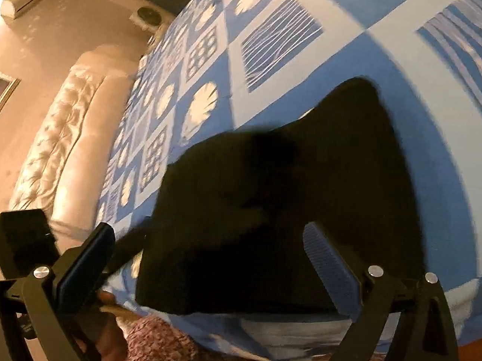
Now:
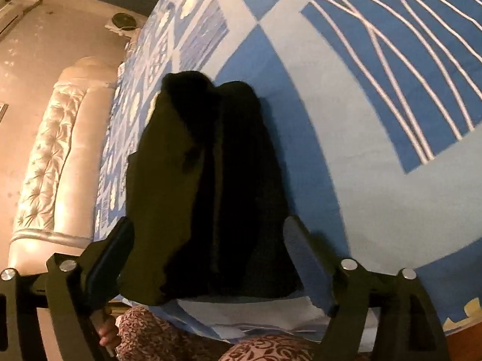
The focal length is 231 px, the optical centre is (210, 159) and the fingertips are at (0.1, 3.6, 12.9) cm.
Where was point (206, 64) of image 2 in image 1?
[291, 61]
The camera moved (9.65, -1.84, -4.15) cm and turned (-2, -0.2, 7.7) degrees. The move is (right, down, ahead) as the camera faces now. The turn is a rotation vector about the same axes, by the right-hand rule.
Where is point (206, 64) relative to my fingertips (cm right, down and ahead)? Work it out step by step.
Same point in image 1: (291, 61)
Lens distortion: too large to triangulate
Depth by eye ≈ 31.4 cm
Right of the camera ≈ -0.6 cm
Down from the camera ≈ -13.7 cm
Offset = (right, down, depth) - fingertips = (-0.6, -13.7, 31.4) - (0.1, 3.6, 12.9) = (-0.7, -17.3, 18.5) cm
Between the fingers? no
